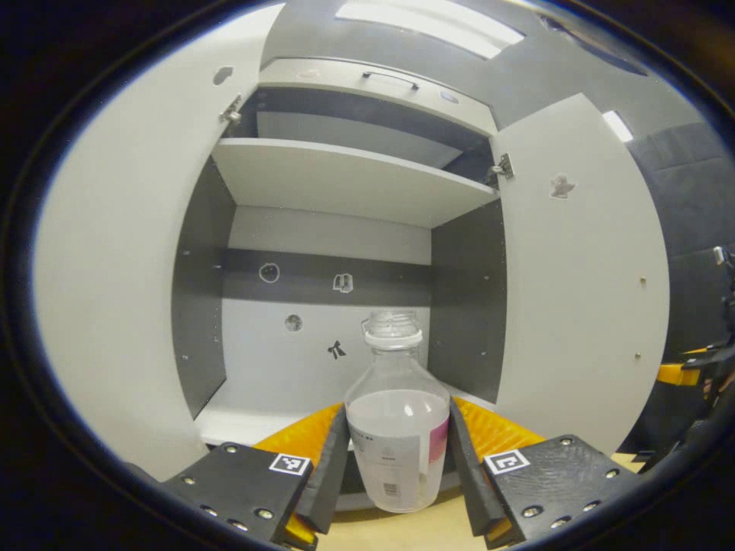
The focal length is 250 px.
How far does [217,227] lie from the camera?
1.299ft

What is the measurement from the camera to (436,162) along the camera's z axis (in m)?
0.57

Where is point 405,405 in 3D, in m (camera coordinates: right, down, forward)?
(0.017, 0.073, 0.104)

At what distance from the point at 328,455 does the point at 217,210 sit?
454mm

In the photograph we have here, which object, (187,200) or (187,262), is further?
(187,262)

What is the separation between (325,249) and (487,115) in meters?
0.55

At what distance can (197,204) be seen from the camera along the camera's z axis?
0.930 feet

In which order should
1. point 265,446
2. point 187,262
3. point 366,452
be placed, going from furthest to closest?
point 187,262
point 366,452
point 265,446

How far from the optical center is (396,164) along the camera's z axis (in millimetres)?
346

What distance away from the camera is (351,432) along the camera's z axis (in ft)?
0.37

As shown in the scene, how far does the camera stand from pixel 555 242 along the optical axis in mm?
284

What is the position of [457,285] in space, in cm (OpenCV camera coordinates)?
(20.1, 2.6, 52.2)

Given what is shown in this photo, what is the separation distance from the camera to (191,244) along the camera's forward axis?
0.29m

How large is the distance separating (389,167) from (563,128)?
0.32 metres

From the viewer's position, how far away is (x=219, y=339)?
1.425 feet

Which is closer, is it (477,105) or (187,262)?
(187,262)

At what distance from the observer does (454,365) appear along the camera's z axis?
49.3 centimetres

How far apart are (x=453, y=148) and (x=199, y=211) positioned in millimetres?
551

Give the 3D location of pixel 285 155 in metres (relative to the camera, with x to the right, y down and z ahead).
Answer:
(-0.131, -0.208, 0.321)

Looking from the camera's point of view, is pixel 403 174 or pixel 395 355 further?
pixel 403 174

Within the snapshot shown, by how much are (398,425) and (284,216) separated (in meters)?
0.54

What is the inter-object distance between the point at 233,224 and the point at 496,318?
0.60 metres

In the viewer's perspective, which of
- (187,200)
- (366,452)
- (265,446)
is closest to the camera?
(265,446)
